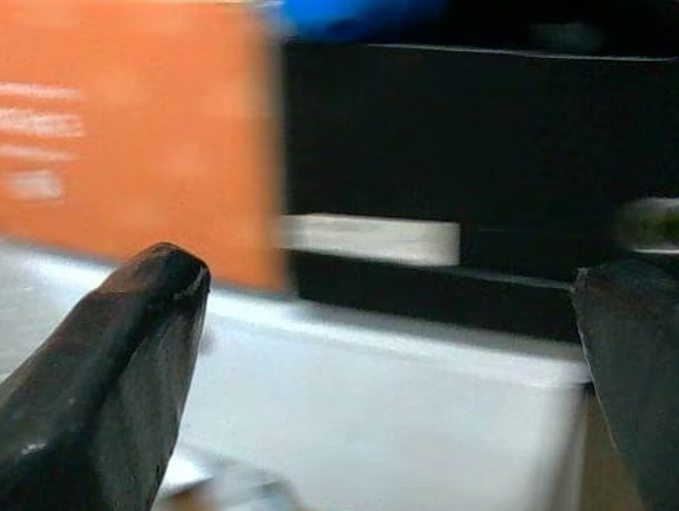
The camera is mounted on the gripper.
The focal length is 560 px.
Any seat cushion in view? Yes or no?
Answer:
No
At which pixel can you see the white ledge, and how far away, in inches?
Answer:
(x=387, y=407), 12 inches
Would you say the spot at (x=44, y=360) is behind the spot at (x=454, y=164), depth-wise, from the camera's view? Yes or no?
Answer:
No
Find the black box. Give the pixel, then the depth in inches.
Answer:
(x=512, y=172), 8 inches
